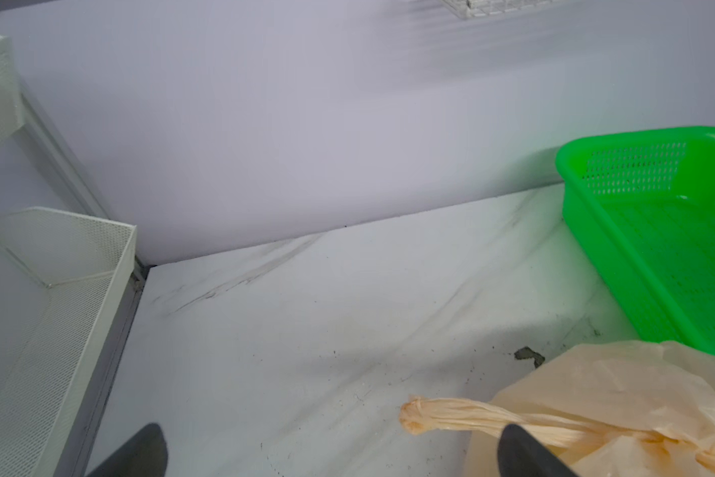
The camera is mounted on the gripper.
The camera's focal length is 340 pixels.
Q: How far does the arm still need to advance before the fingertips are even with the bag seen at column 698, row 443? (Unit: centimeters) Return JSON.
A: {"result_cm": 5.8}
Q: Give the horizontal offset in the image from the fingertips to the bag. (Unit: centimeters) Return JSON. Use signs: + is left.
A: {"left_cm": -20.0}
